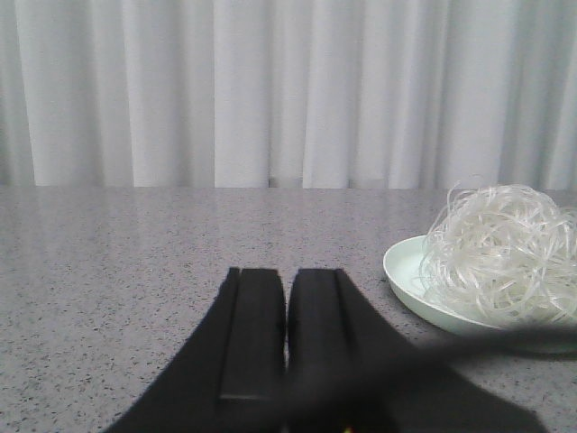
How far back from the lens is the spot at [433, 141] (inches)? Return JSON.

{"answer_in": 29.6}

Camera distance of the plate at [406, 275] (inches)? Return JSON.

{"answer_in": 15.3}

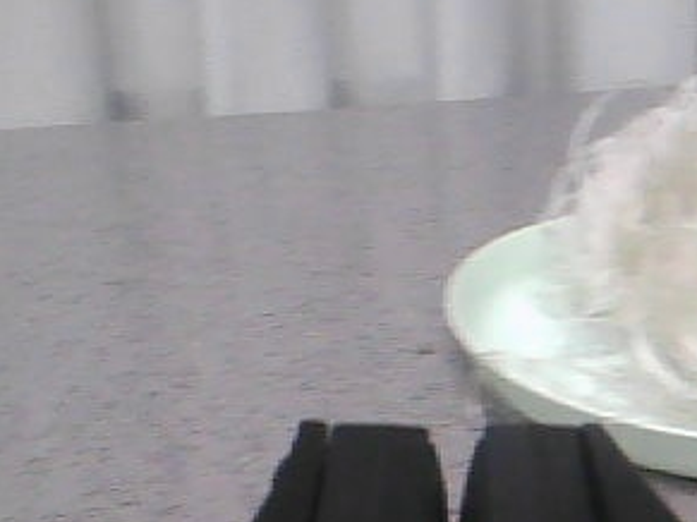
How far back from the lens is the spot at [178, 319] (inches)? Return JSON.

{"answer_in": 17.7}

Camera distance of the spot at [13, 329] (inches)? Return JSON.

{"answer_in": 17.8}

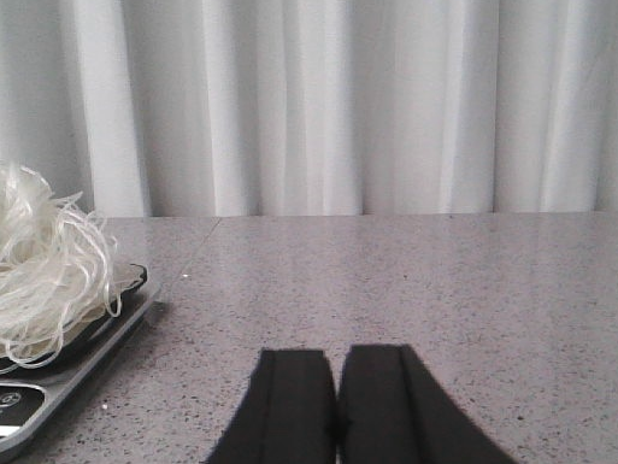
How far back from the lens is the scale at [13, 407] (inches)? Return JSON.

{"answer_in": 12.2}

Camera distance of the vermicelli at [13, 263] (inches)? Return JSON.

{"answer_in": 13.7}

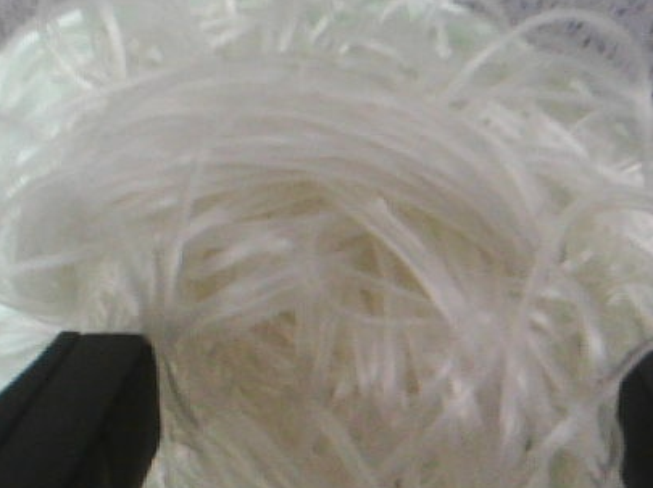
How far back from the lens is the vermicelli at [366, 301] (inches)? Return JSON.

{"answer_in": 5.0}

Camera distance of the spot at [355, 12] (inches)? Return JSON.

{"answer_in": 6.5}

